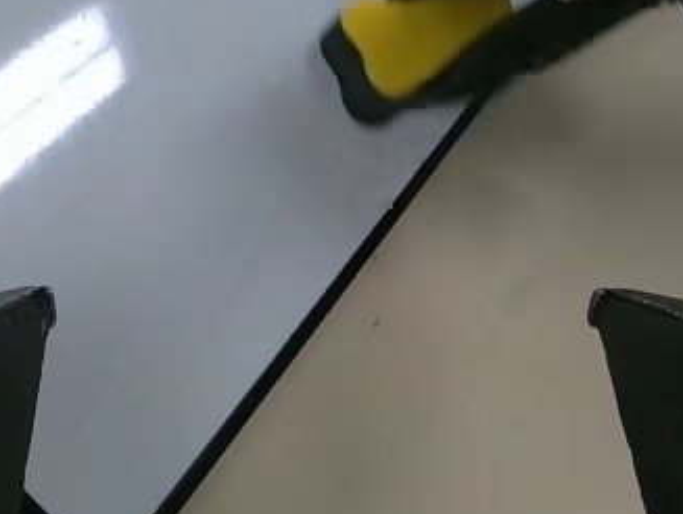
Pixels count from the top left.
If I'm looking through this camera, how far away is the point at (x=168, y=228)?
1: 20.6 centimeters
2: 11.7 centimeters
1
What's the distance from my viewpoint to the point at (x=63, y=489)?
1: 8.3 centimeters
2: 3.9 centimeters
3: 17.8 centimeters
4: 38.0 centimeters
3
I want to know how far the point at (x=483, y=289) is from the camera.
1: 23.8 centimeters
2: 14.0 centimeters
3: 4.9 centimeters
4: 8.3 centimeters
1
